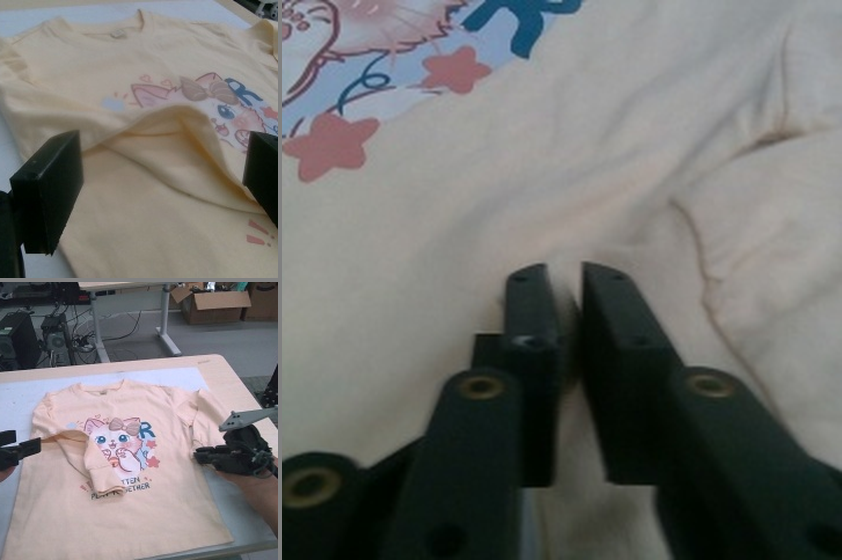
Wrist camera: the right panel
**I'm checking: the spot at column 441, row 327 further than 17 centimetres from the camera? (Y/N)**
N

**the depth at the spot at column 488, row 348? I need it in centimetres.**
8.3 centimetres

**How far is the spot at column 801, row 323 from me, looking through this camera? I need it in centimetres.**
9.9 centimetres

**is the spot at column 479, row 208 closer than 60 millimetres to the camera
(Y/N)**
N

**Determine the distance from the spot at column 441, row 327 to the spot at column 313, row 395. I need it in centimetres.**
3.1 centimetres

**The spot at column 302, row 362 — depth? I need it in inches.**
4.2 inches

